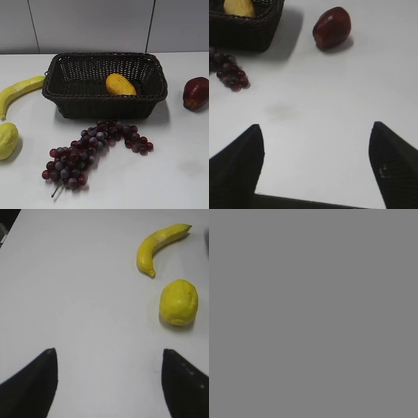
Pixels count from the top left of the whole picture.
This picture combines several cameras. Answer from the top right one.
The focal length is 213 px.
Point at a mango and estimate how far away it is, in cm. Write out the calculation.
Position in the image: (238, 6)
Edge pixels: (224, 8), (254, 8)
Size in pixels = 254 - 224 = 30 px
Physical size: about 6.0 cm
Distance from the camera = focal length * physical size / size in pixels = 213 * 6.0 / 30 = 42.6 cm
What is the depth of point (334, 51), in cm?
46.6
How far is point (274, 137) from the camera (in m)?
0.35
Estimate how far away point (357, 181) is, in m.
0.32
